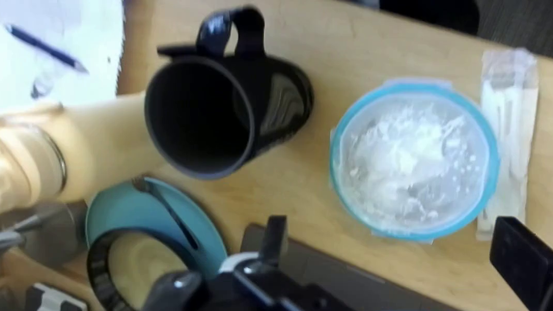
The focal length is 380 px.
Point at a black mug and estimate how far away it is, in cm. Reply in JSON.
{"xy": [200, 117], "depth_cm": 37.9}
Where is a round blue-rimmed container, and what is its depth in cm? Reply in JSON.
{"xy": [413, 160], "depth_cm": 39.7}
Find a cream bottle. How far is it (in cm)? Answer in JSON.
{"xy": [102, 144], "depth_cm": 35.3}
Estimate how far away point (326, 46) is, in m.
0.431
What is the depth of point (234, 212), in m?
0.542
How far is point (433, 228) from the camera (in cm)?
40.5
